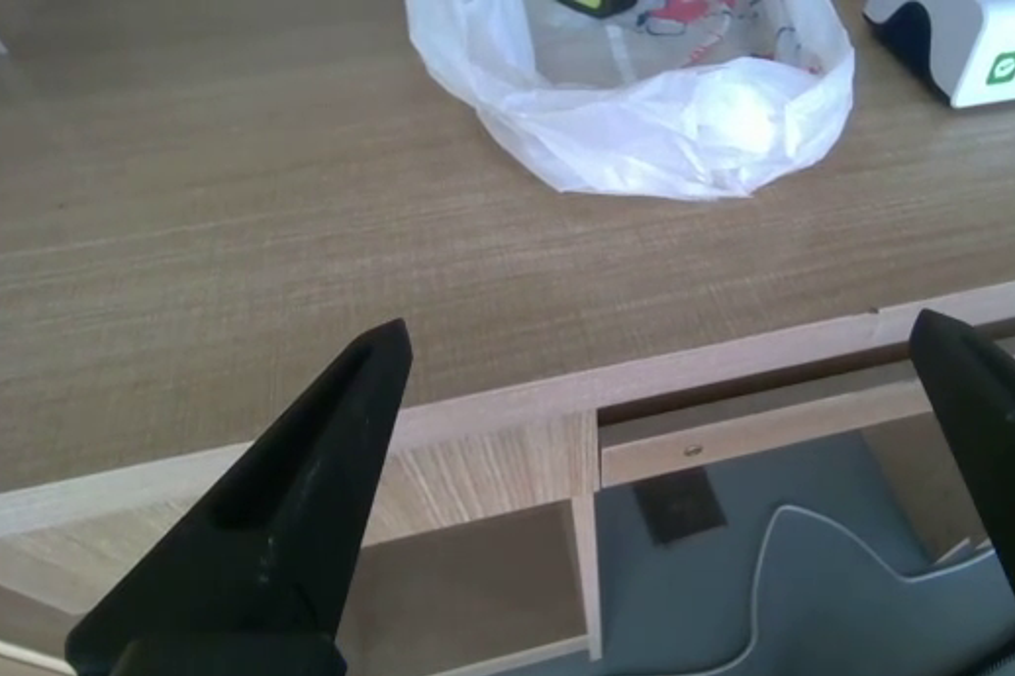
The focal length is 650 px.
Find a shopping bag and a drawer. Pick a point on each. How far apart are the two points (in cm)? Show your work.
Shopping bag: at (637, 98), depth ≈ 26.0 cm
Drawer: at (755, 441), depth ≈ 37.4 cm
Gap in the image plane ≈ 17.1 cm
Depth gap = 37.4 − 26.0 = 11.4 cm
Straight-line distance = √(gap in the image plane² + depth gap²) = √(17.1² + 11.4²) = 20.6 cm
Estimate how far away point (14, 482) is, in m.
0.231
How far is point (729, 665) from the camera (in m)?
0.858
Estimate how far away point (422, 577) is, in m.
0.781
